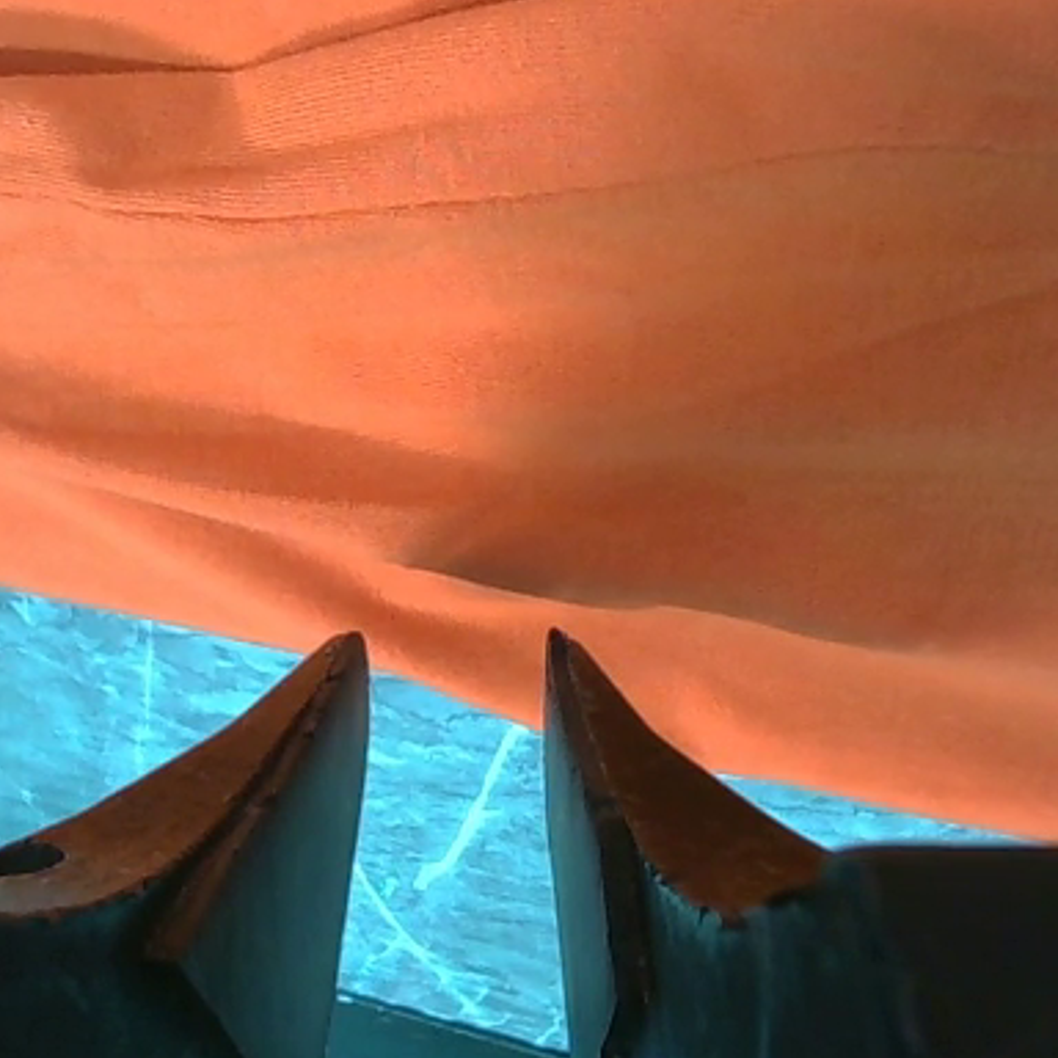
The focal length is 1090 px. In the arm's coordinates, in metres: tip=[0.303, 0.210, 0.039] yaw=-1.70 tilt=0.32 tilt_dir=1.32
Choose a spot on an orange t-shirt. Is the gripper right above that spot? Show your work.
Orange t-shirt: at (794, 285)
Going straight down, the gripper lands at: (476, 603)
Offset right in the image: about 0.034 m
Offset up in the image: about 0.059 m
Image right, in the arm's axes = (cos(yaw), sin(yaw)) = (cos(-1.70), sin(-1.70)) = (-0.129, -0.992)
Image up, in the arm's axes = (-sin(yaw), cos(yaw)) = (0.992, -0.129)
Move = offset right * image right + offset up * image up = 0.034 * (-0.129, -0.992) + 0.059 * (0.992, -0.129) = (0.054, -0.041) m
Target = tip + move = (0.303, 0.210) + (0.054, -0.041) = (0.357, 0.169) m
Distance to move = sqrt(0.054^2 + (-0.041)^2) = 0.068 m
Lined up (within 0.02 m)? 0.068 >= 0.02, so no
